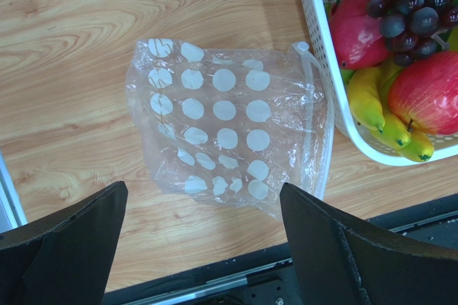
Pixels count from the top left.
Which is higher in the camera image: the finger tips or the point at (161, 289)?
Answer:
The finger tips
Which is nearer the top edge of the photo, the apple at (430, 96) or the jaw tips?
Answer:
The apple at (430, 96)
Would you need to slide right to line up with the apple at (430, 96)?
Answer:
Yes
